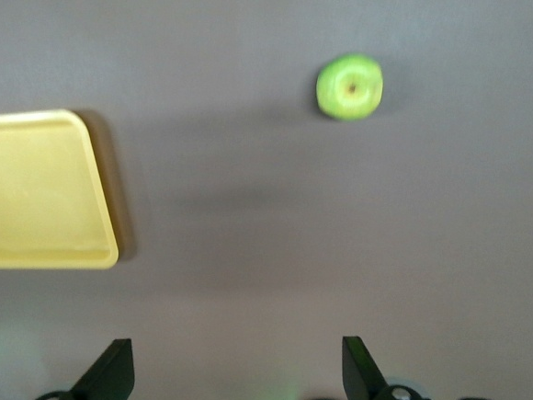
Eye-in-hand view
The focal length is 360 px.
1. is the apple at <349, 84> thinner than 200 mm across
[a] Yes
[b] No
a
2. How far away from the viewer does the apple at <349, 84> sit?
[a] 412 mm
[b] 813 mm
[c] 1605 mm
a
